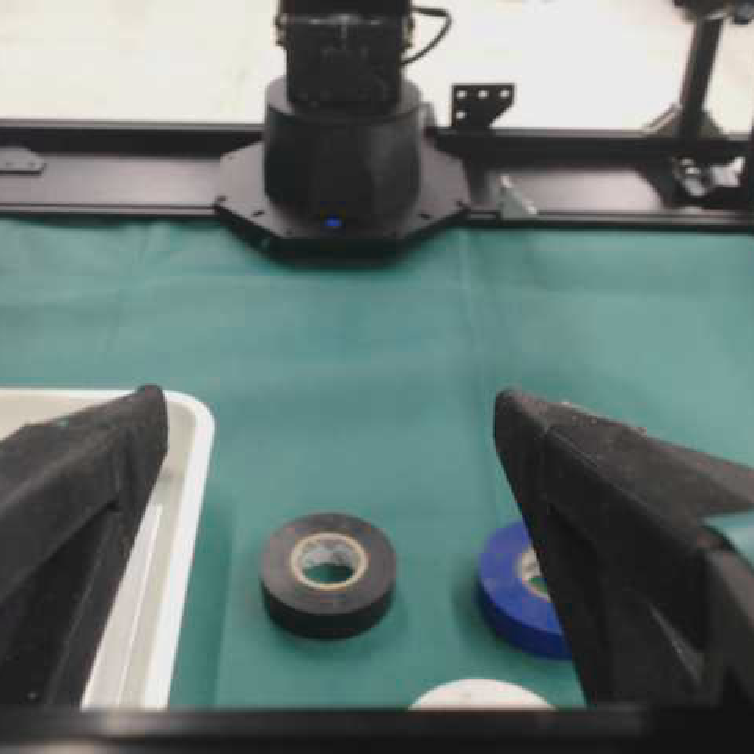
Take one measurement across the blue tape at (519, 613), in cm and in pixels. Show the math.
True size ~ 6.2 cm
Edges: (492, 536), (532, 652)
Size in the image = sqrt((532 - 492)**2 + (652 - 536)**2) = 123 px
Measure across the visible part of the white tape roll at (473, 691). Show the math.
True size ~ 4.8 cm
Edges: (423, 694), (536, 694)
Size in the image = 536 - 423 = 113 px
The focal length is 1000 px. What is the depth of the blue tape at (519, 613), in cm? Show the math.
Depth = focal length * true size / size in the image = 1000 * 6.2 / 123 = 50.4 cm
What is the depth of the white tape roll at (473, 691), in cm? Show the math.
Depth = focal length * true size / size in the image = 1000 * 4.8 / 113 = 42.5 cm
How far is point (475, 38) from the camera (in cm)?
285.0
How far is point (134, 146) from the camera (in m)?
0.91
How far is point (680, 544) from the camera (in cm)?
10.1
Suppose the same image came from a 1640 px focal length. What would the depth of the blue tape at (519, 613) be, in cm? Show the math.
Depth = focal length * true size / size in the image = 1640 * 6.2 / 123 = 82.7 cm
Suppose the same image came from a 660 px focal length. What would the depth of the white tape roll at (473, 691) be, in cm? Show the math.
Depth = focal length * true size / size in the image = 660 * 4.8 / 113 = 28.0 cm
